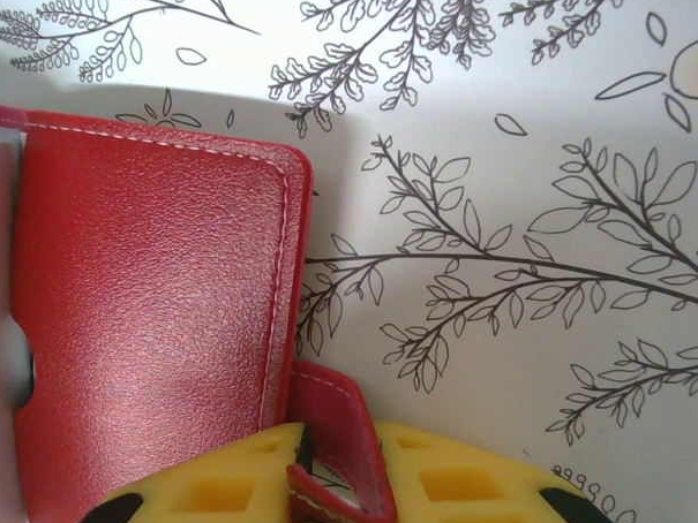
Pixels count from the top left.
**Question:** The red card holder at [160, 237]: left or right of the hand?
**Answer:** left

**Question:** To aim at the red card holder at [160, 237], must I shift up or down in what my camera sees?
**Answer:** up

